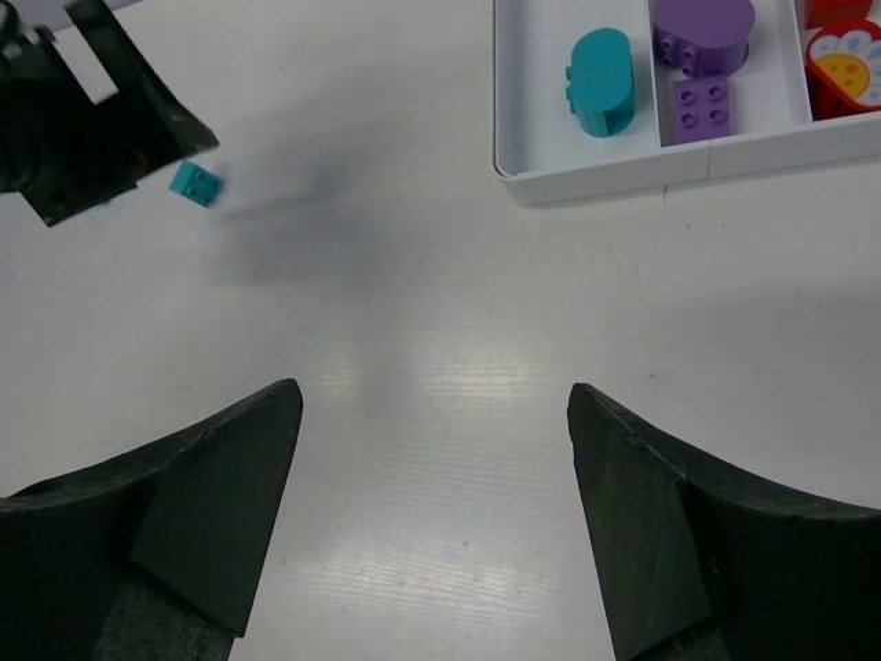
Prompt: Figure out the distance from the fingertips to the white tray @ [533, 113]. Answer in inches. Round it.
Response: 12

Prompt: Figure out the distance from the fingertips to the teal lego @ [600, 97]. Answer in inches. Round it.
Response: 11

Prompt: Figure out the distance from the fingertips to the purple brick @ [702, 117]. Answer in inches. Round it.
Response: 11

